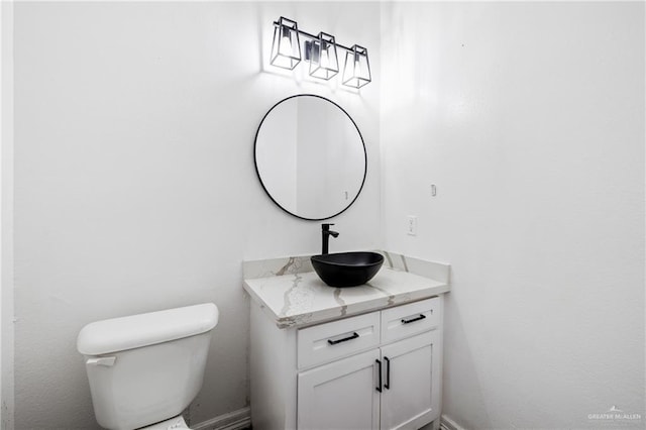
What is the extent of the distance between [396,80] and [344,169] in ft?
2.20

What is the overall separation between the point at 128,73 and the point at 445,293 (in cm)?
188

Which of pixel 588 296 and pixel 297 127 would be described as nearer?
pixel 588 296

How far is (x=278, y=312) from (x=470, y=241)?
38.5 inches

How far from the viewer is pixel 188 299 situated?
141 centimetres

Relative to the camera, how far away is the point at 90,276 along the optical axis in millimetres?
1224

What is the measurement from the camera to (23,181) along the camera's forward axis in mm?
1109

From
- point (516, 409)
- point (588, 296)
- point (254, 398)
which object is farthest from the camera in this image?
point (254, 398)

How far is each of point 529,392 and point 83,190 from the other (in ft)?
6.75

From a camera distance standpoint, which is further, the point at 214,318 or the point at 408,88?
the point at 408,88

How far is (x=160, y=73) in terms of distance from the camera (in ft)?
4.42

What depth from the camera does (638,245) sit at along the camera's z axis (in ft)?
2.93

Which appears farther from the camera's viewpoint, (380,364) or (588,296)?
(380,364)

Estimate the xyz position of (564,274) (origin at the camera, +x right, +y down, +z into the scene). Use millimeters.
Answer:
(908, 222, 1059)

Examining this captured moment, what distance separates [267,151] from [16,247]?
112 cm

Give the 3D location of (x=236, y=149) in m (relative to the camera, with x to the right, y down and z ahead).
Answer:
(-0.47, -0.35, 1.52)

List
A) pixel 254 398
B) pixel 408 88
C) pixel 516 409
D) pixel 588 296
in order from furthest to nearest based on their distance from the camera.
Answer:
pixel 408 88, pixel 254 398, pixel 516 409, pixel 588 296

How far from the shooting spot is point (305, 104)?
170cm

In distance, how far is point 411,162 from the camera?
67.9 inches

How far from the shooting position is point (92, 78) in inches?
48.0

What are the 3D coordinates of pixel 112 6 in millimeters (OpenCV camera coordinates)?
(-940, -931, 1259)

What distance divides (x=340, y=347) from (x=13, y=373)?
1.29m

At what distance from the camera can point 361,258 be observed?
1.70m
